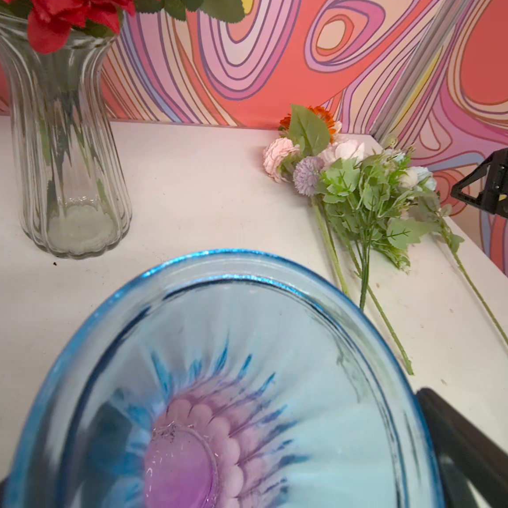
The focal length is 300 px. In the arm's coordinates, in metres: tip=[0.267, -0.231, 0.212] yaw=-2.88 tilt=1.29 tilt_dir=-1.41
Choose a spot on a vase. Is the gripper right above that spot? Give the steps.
Vase: pixel (75, 200)
Where the gripper would land: (179, 498)
Error right in the image ~ -0.146 m
Error up in the image ~ 0.189 m
Image right, in the arm's axes = (cos(yaw), sin(yaw)) = (cos(-2.88), sin(-2.88)) = (-0.966, -0.259)
Image up, in the arm's axes = (-sin(yaw), cos(yaw)) = (0.259, -0.966)
Move = error right * image right + error up * image up = -0.146 * (-0.966, -0.259) + 0.189 * (0.259, -0.966) = (0.190, -0.145) m
New position = tip + move = (0.267, -0.231) + (0.190, -0.145) = (0.457, -0.376) m
Length of the move = sqrt(0.190**2 + (-0.145)**2) = 0.239 m
Lined up (within 0.02 m)? 0.239 >= 0.02, so no
